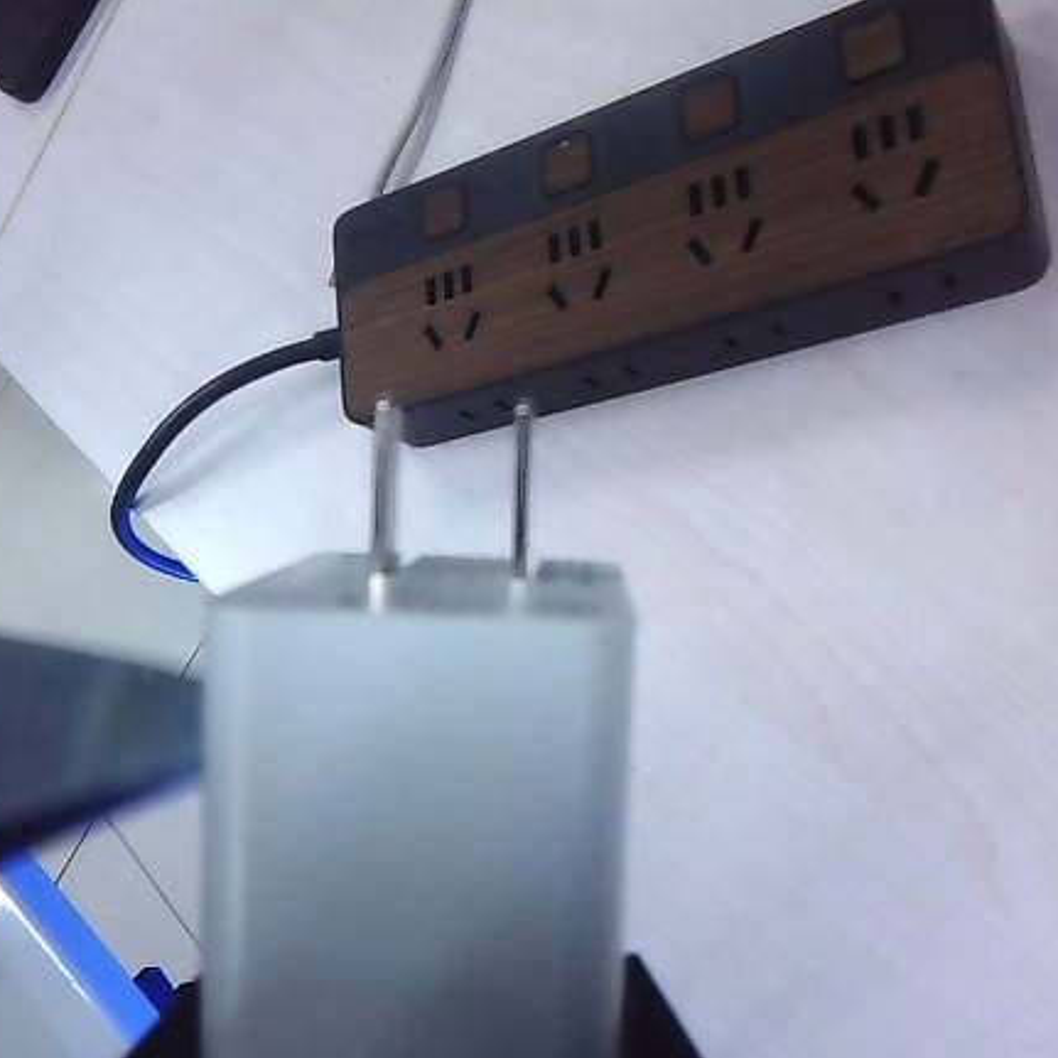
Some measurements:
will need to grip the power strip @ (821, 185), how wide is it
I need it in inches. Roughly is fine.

Probably around 3 inches.

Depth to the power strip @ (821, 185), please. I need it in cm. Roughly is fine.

27 centimeters or so.

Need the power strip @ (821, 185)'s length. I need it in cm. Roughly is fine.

I'd put the power strip @ (821, 185) at 19 centimeters.

